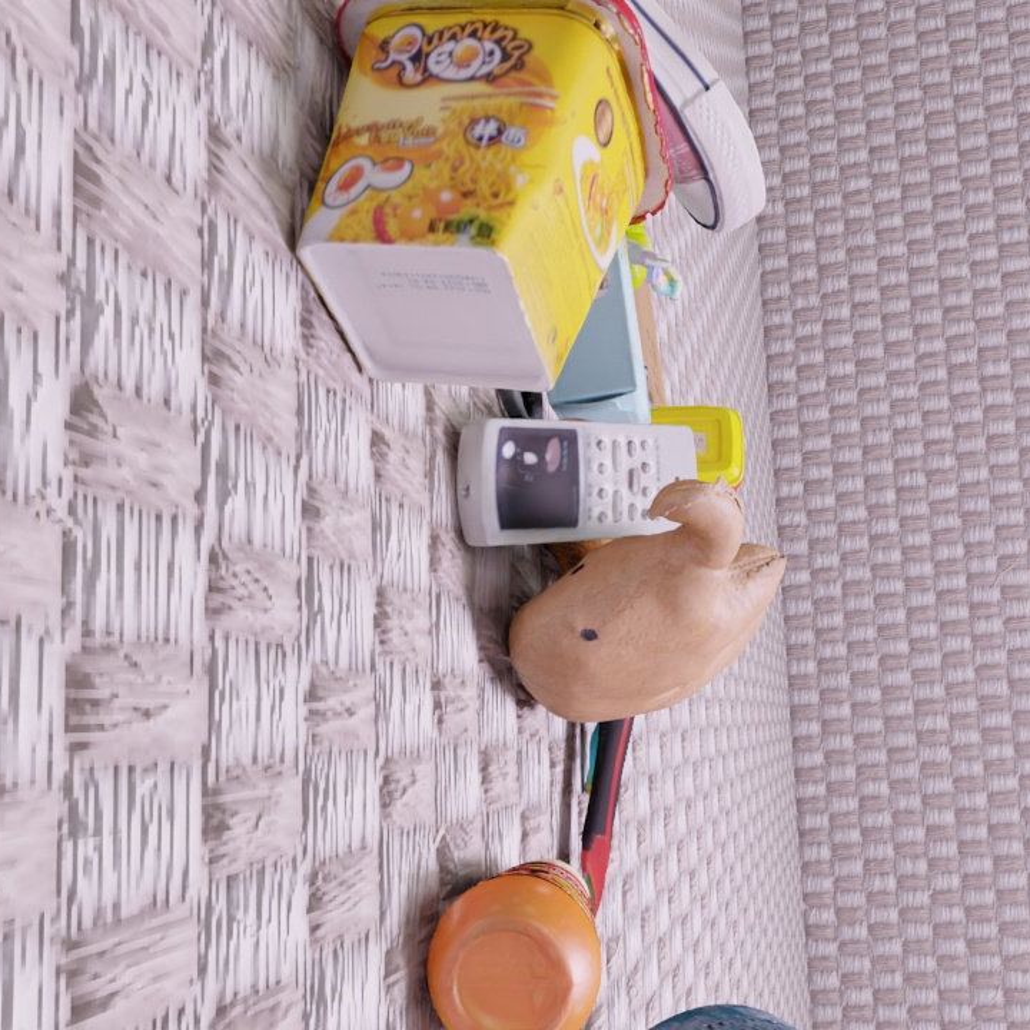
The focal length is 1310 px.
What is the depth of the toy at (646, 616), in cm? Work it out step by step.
Edge pixels: (525, 692), (743, 509)
Actual size ≈ 13.6 cm
Apparent size = sqrt((743 - 525)^2 + (692 - 509)^2) = 285 px
Depth = focal length * actual size / apparent size = 1310 * 13.6 / 285 = 62.5 cm
